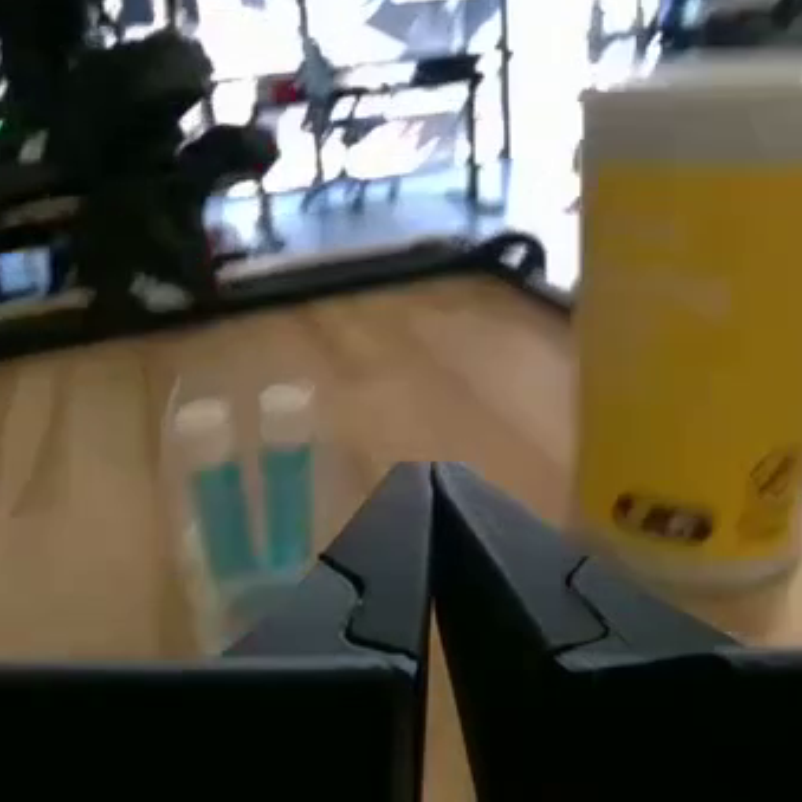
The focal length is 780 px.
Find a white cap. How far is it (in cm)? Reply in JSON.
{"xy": [199, 422], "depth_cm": 32.0}
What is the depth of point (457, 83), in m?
4.330
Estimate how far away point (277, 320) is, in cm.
71.4
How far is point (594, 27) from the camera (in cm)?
441.8
